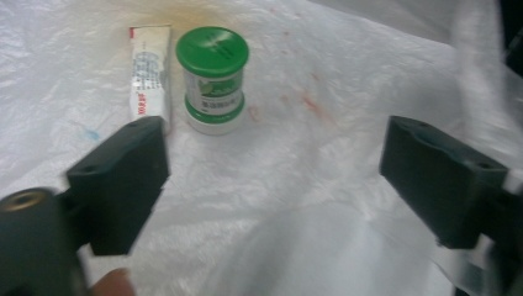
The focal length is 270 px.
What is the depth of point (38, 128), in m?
0.164
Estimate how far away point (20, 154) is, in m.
0.154
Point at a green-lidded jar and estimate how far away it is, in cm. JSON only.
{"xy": [211, 47], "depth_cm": 14.6}
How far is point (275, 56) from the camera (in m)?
0.229
